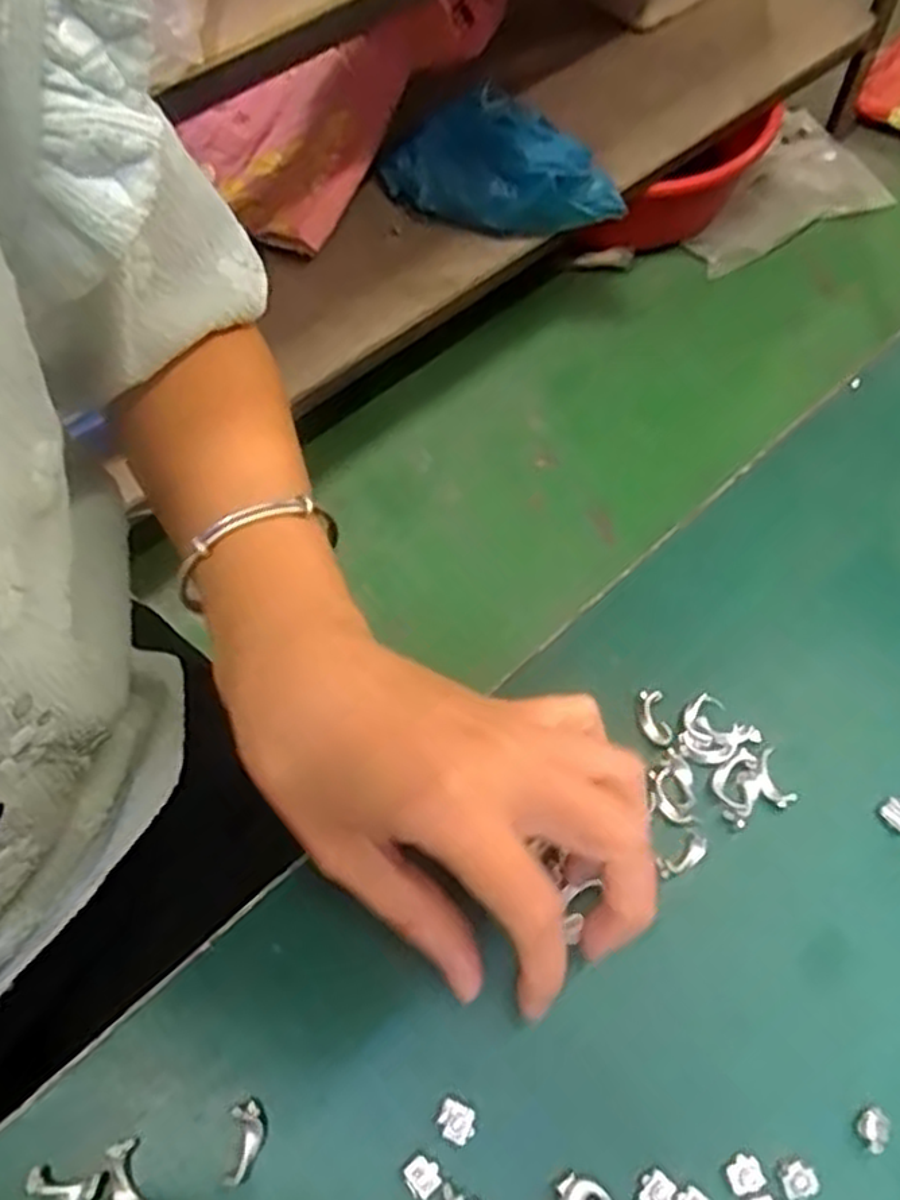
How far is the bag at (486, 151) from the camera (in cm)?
109.5
